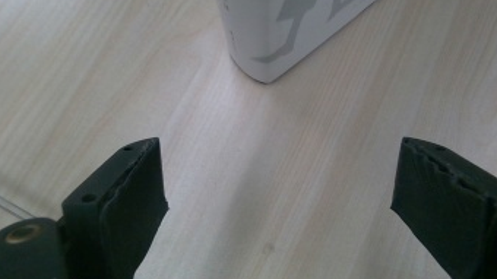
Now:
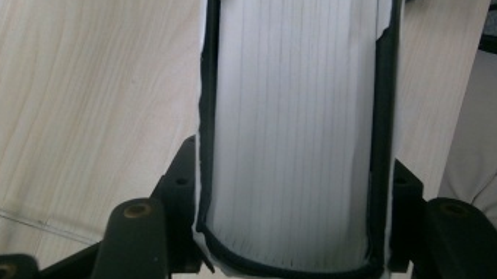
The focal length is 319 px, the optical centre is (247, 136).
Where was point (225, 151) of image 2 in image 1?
moved
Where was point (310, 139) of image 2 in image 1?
moved
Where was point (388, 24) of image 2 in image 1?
moved
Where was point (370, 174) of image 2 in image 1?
moved
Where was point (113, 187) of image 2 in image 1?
[84, 143]
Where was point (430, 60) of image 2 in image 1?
out of view
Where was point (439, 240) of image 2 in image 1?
on the gripper
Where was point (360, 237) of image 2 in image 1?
moved
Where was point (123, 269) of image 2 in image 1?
on the gripper
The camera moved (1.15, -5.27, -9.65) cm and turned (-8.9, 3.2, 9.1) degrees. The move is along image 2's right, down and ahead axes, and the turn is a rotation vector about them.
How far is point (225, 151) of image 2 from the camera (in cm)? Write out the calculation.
In image 1: it moved, so can't triangulate
Depth by eye ~ 7.7 cm
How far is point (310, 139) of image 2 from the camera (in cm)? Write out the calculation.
In image 1: it moved, so can't triangulate
Depth by eye ~ 7.4 cm
